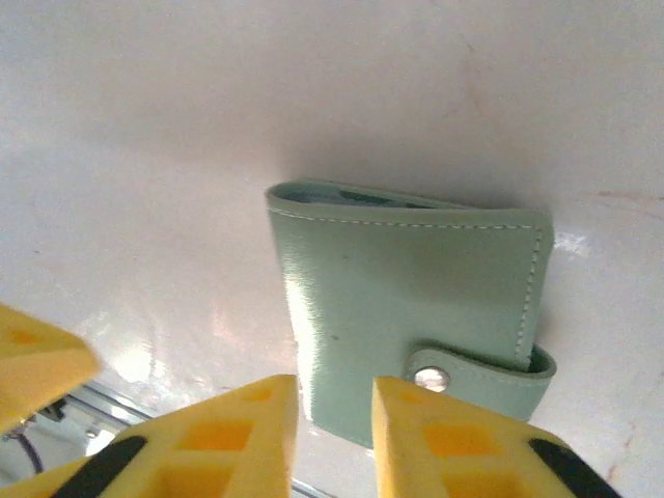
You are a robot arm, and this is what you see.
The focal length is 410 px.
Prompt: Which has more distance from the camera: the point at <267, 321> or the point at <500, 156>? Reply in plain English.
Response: The point at <267, 321>, by depth.

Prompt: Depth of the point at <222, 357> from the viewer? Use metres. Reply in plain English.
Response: Around 0.198 m.

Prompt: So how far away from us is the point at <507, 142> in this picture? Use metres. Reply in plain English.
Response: Maybe 0.096 m.

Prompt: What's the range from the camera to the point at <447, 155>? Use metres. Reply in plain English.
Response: Maybe 0.103 m.

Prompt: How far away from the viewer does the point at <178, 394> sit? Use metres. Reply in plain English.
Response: That's 0.240 m.

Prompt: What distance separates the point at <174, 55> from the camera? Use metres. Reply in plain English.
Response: I'd estimate 0.117 m.

